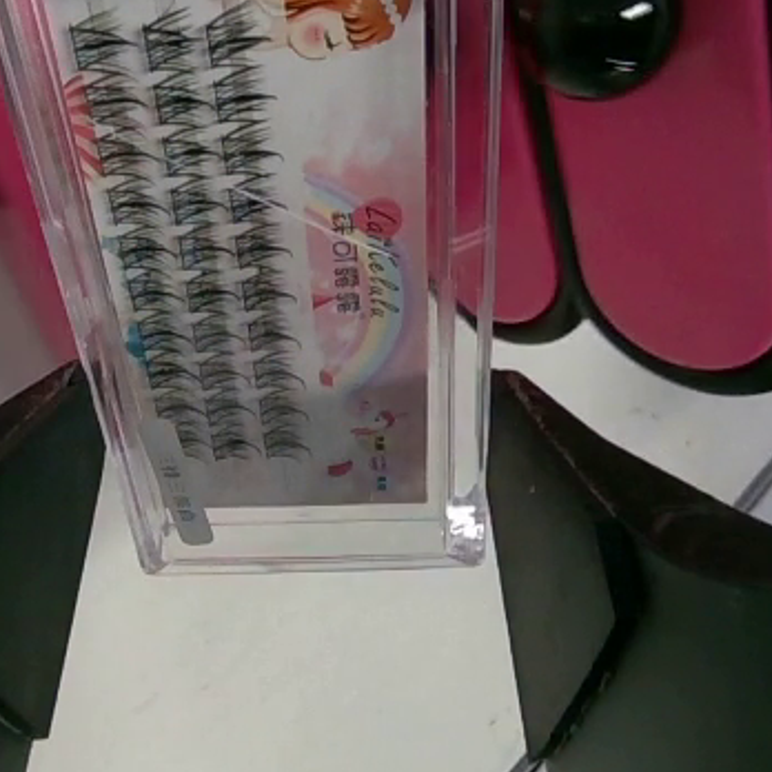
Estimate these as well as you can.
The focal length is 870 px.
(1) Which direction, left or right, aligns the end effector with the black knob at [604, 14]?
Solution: right
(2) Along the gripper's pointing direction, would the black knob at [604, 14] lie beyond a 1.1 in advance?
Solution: yes
